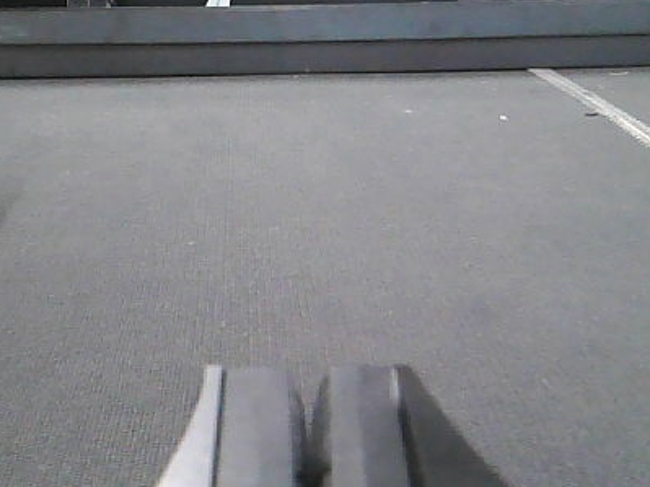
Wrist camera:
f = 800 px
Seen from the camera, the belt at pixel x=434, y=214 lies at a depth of 22.7 in.
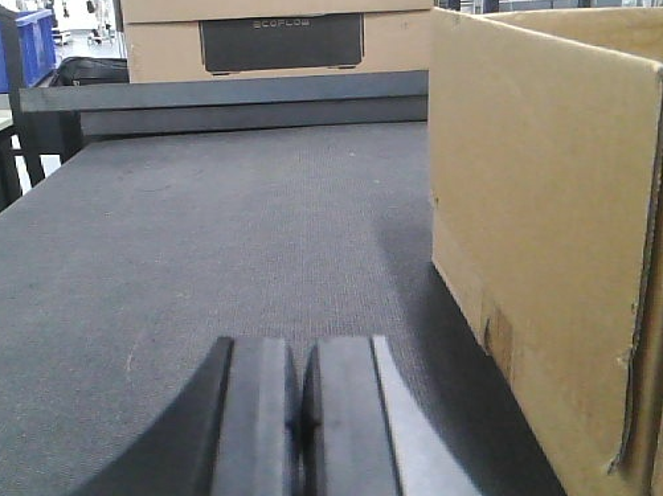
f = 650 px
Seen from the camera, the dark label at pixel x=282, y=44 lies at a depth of 37.3 in.
